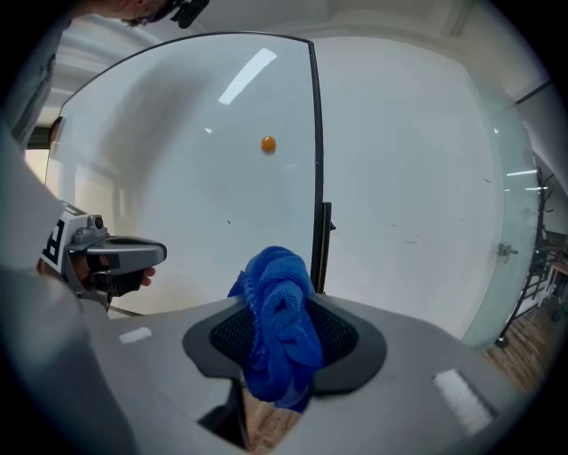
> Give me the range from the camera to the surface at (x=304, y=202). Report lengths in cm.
From the viewpoint of this photo, the surface at (x=304, y=202) is 30.0 centimeters away.
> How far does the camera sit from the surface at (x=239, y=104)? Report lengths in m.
The range from the camera to the surface at (x=239, y=104) is 0.240 meters.
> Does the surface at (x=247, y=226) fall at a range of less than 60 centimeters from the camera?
Yes.
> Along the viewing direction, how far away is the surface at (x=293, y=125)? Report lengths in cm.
Seen from the camera, the surface at (x=293, y=125) lies at a depth of 27.1 centimeters.
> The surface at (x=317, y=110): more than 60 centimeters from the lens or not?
No.
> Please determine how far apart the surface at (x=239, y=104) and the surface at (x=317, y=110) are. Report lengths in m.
The distance separating the surface at (x=239, y=104) and the surface at (x=317, y=110) is roughly 0.191 meters.
